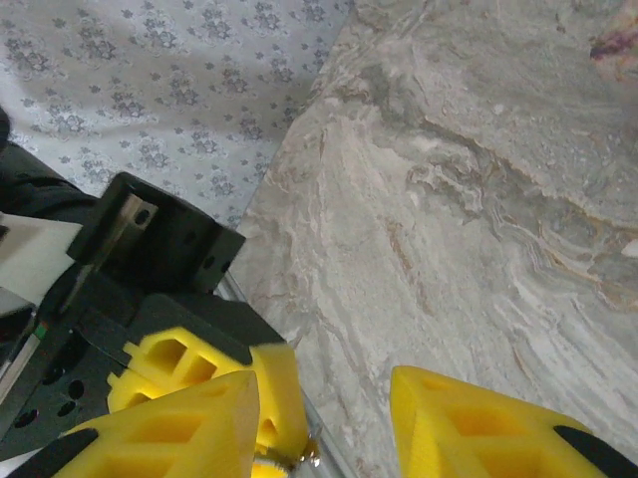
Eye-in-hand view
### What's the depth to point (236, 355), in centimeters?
The camera is 12.2 cm from point (236, 355).

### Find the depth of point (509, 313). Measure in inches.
Around 12.1 in.

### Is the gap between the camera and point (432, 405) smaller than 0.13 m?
Yes

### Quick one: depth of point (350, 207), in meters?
It's roughly 0.484 m from the lens.

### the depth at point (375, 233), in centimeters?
It's roughly 44.1 cm from the lens.

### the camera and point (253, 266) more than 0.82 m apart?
No

